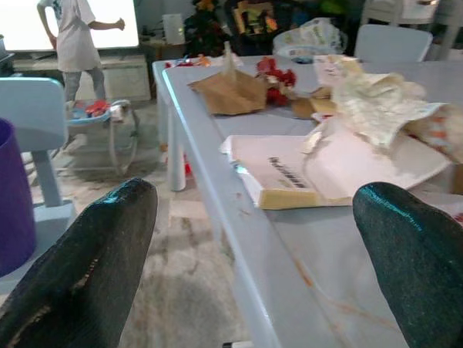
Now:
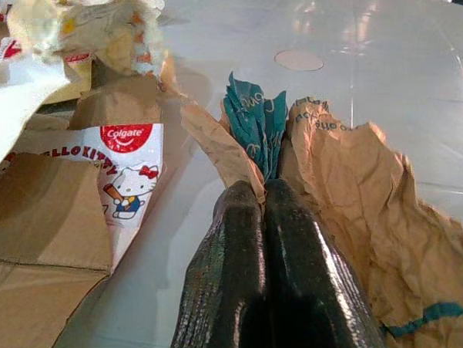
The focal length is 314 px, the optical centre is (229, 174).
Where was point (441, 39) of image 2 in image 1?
out of view
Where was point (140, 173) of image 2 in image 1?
out of view
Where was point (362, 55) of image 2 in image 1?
out of view
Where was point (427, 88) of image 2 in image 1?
out of view
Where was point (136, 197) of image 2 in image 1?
out of view
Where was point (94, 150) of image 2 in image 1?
out of view
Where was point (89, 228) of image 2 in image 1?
out of view
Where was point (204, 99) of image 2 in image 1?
out of view
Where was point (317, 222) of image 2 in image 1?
out of view
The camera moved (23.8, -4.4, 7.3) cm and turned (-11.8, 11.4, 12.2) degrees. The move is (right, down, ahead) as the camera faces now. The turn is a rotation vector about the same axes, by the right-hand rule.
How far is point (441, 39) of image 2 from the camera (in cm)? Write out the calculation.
Match in image 1: out of view, so can't triangulate
Depth by eye: about 36.4 cm
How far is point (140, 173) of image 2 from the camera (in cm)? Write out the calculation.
Match in image 1: out of view, so can't triangulate
Depth by eye: about 16.3 cm
